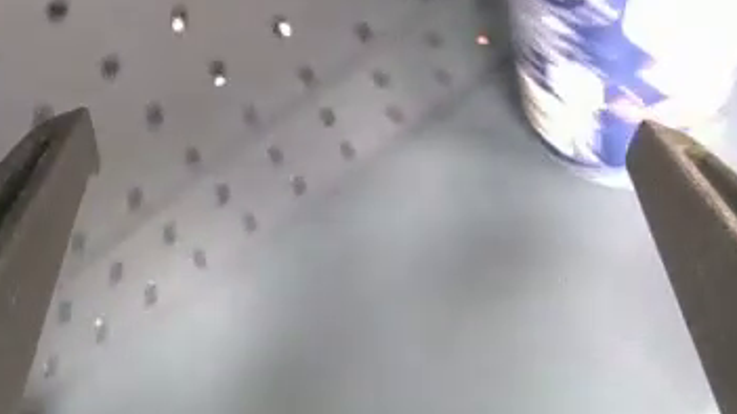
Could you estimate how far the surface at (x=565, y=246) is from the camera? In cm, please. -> about 26.1cm
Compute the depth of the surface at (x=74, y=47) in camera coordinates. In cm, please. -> about 18.5cm
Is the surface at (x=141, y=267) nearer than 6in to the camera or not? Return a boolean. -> false
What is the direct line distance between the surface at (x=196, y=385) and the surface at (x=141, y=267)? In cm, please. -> about 5.1cm
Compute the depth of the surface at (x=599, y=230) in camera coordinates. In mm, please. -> about 261mm
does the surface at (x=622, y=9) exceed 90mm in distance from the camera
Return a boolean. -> true
